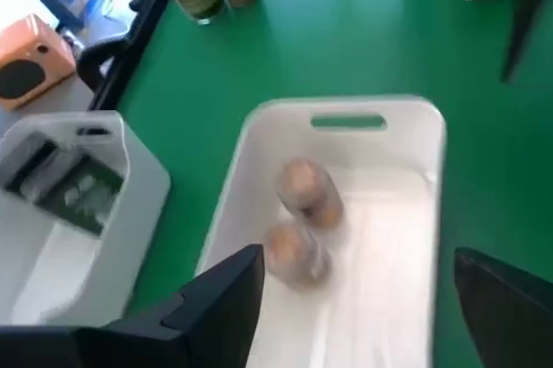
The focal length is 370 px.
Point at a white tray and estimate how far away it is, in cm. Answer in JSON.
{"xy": [341, 344], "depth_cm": 25.9}
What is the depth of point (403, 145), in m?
0.283
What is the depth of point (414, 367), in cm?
24.2
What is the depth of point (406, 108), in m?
0.250
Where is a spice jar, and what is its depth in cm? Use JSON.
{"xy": [308, 195], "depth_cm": 26.0}
